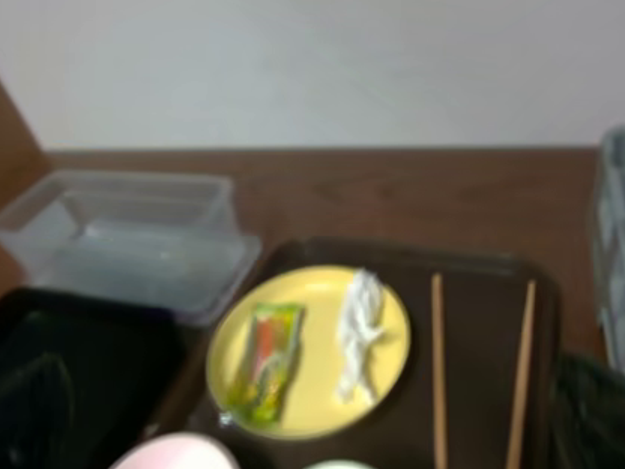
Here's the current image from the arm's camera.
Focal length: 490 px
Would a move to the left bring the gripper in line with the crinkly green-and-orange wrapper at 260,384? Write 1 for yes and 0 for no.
1
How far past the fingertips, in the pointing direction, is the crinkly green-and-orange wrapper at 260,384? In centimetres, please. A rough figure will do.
About 25 centimetres.
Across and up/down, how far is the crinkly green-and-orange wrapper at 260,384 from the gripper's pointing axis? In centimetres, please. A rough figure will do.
4 centimetres to the left and 24 centimetres down.
